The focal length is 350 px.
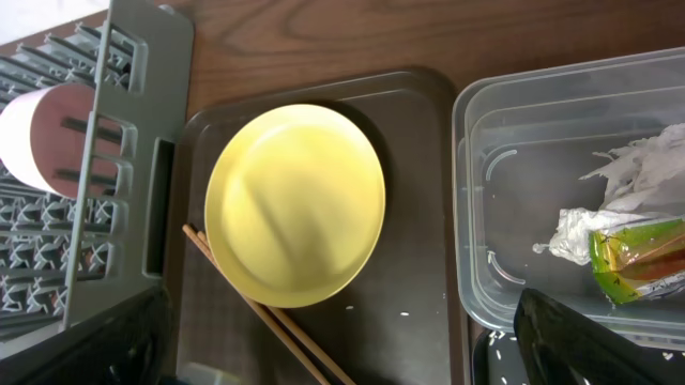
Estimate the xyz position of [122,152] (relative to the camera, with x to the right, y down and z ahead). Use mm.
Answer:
(-214, -38, 341)

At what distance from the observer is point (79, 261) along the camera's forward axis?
0.968ft

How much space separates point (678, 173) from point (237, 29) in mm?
420

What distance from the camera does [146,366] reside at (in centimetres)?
8.4

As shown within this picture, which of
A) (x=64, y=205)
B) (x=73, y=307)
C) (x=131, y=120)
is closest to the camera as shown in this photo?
(x=73, y=307)

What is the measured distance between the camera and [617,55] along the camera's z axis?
0.256m

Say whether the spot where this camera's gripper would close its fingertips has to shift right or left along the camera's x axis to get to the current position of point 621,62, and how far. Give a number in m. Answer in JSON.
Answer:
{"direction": "right", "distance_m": 0.135}

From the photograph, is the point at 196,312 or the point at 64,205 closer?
the point at 196,312

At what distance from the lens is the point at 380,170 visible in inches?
11.52

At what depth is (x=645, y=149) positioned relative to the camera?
223mm

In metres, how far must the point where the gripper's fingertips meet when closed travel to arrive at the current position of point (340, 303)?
0.216

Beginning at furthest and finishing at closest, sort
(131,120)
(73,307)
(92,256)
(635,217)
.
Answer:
1. (131,120)
2. (92,256)
3. (73,307)
4. (635,217)

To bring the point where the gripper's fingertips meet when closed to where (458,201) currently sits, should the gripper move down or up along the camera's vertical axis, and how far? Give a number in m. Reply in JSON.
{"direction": "up", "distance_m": 0.029}

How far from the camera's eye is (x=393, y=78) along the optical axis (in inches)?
12.42

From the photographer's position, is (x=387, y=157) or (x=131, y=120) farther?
(x=131, y=120)

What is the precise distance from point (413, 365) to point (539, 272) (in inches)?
4.66

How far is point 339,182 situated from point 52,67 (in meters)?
0.407

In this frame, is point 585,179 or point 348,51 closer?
point 585,179

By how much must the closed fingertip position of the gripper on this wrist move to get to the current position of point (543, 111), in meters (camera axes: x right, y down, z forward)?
(0.128, -0.085, 0.121)

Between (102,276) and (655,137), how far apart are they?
1.475 feet

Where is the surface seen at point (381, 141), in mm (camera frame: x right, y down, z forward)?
(38, -44, 312)

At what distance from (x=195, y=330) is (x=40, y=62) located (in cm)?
37.9

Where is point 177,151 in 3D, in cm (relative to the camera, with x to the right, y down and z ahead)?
(-18.3, -4.5, 39.1)

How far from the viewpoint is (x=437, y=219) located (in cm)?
28.3

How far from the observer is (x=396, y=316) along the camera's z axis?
0.925 ft

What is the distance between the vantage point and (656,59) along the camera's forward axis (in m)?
0.161
